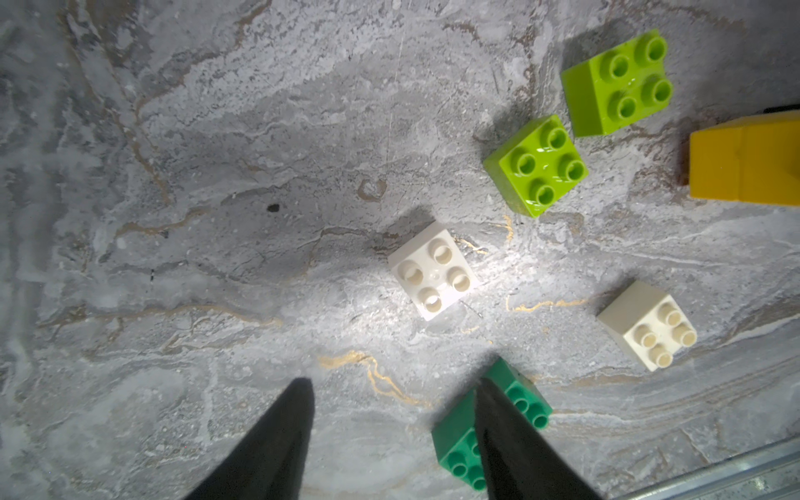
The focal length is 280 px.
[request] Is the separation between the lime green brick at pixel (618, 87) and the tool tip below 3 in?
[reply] no
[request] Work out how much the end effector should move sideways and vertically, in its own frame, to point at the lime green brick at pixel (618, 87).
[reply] 3.8 in right and 3.5 in up
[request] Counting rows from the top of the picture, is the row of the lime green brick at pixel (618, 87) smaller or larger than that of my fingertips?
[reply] smaller
